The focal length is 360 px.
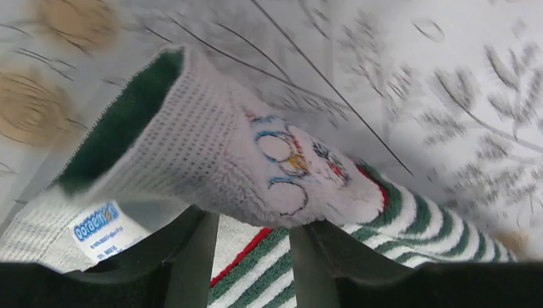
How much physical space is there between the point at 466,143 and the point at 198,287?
127 millimetres

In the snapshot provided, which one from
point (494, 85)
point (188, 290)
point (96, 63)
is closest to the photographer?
point (188, 290)

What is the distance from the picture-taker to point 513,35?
130 mm

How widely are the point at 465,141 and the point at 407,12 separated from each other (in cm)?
6.7

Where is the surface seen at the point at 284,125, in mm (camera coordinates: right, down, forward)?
(4, -10, 120)

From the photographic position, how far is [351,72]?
0.423 ft

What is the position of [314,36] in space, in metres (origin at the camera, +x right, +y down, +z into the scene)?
(0.014, -0.039, 0.119)

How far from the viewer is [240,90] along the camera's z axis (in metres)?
0.120

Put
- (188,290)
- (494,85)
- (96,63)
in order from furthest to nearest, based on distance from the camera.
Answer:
(494,85), (96,63), (188,290)

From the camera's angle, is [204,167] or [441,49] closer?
[204,167]

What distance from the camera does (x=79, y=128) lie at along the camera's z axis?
0.125m

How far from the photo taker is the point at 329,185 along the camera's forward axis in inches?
4.57

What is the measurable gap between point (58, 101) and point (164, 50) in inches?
1.62

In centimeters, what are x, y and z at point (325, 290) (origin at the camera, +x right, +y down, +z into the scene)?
(1.0, 2.5, 6.6)

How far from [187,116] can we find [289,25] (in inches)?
1.85

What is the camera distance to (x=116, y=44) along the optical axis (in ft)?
0.364

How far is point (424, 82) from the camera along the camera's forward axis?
0.136 m

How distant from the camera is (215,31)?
113 millimetres

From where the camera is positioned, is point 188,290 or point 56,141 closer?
point 188,290

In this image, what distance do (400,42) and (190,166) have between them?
0.275 ft

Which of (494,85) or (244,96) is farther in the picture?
(494,85)

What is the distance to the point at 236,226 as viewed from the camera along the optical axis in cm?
15.5

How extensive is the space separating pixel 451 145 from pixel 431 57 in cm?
4.5
